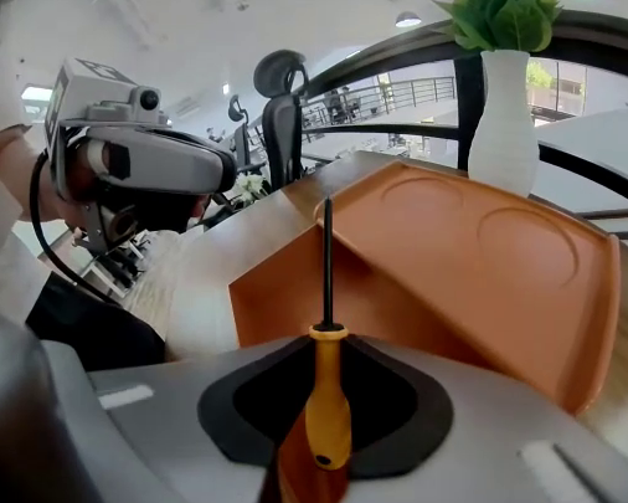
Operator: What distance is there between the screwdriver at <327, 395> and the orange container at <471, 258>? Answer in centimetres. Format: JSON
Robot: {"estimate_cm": 13.2}
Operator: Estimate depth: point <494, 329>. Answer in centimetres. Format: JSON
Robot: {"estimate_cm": 7.6}
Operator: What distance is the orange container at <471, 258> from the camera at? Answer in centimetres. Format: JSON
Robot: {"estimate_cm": 10.9}
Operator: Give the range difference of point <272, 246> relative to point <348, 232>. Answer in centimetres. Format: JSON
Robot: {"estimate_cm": 15.7}
